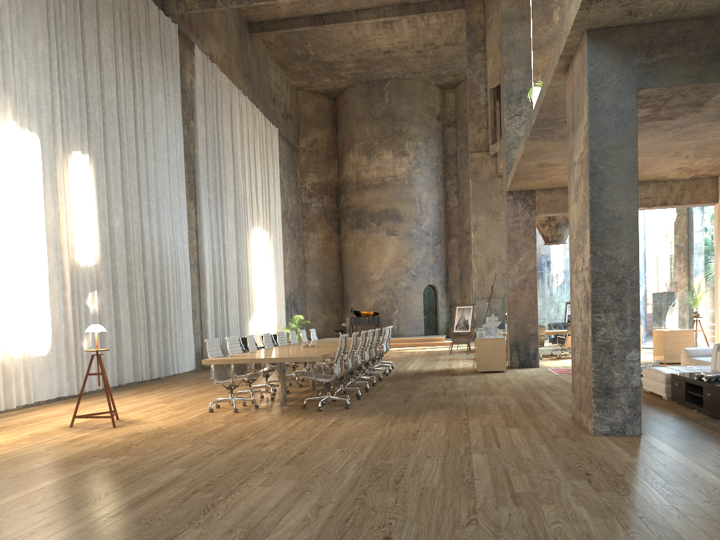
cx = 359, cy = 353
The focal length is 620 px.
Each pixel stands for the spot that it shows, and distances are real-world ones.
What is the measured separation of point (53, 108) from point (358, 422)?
7.94 m

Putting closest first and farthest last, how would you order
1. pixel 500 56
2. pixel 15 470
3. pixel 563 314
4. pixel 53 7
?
1. pixel 15 470
2. pixel 53 7
3. pixel 500 56
4. pixel 563 314

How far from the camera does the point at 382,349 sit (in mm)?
13685

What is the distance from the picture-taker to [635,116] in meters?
5.78

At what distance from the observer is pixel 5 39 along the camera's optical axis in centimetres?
942

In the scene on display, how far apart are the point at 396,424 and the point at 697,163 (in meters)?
8.48

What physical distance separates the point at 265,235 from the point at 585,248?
1706cm

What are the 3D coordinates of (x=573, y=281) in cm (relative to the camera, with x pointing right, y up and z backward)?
(236, 79, -682)

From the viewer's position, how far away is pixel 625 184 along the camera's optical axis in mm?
5834

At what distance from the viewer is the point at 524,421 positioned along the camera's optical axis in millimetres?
6948

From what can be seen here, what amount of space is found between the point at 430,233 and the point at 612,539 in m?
25.2

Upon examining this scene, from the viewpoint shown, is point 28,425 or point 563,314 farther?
point 563,314

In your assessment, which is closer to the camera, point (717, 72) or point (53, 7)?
point (717, 72)

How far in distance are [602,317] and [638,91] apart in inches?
84.3

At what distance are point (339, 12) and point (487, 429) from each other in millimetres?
18940

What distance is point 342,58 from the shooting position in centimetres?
2457

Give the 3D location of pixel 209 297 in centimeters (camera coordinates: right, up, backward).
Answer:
(-412, 153, -1694)

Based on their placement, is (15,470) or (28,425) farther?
(28,425)

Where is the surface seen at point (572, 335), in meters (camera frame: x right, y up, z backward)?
(2.39, 0.20, -6.96)

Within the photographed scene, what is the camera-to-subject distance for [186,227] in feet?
51.3

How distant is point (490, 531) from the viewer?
348 cm

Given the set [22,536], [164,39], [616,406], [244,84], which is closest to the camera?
[22,536]

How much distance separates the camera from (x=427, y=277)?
90.6 feet
